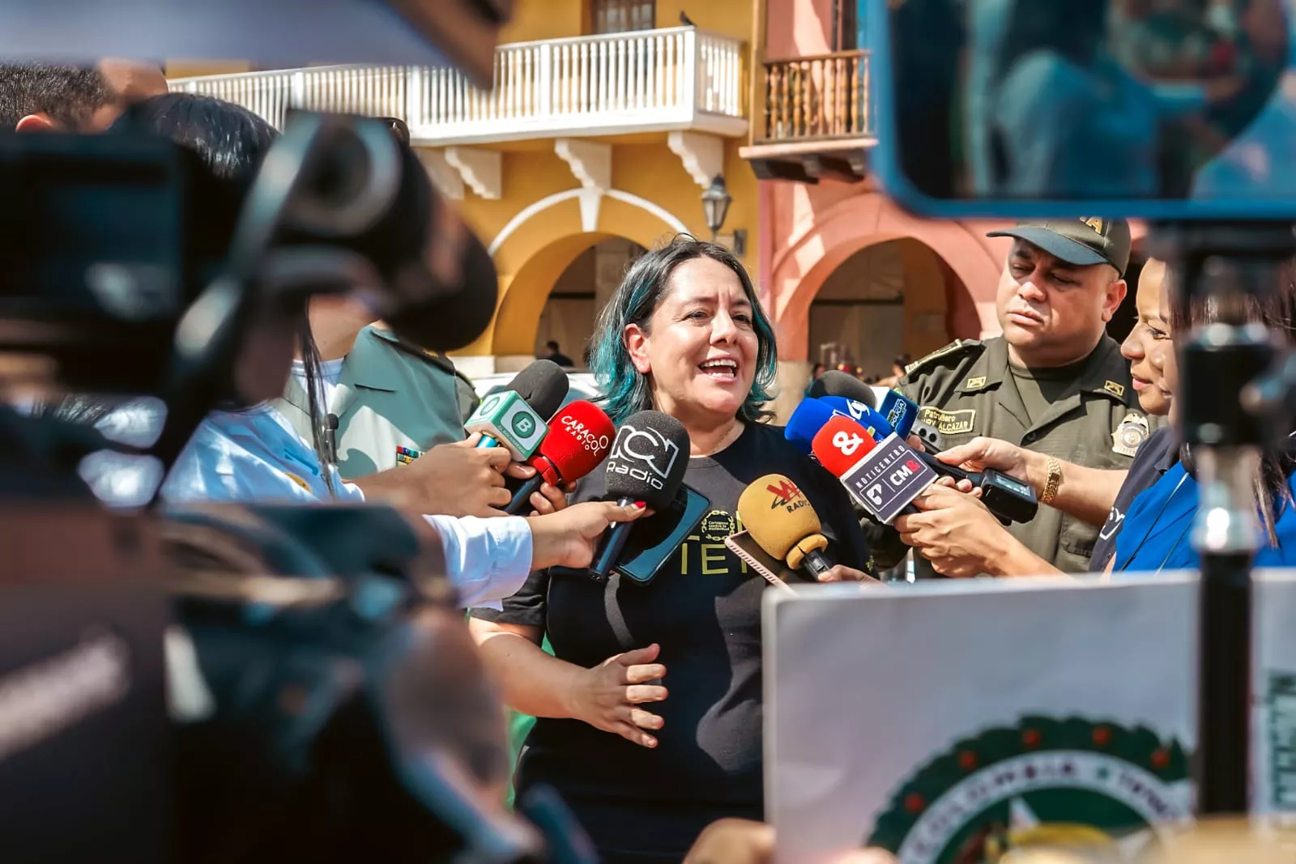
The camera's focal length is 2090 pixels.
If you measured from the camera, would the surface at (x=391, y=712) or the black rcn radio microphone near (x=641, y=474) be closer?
the surface at (x=391, y=712)
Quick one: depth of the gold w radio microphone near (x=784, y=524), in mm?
about 2242 millimeters
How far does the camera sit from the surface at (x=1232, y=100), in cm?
about 125.9 centimeters
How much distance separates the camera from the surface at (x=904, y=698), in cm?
about 133.3 centimeters
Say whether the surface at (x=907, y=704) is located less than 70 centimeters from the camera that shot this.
no
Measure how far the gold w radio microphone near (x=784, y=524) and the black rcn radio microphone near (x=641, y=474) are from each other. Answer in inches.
about 6.4 inches
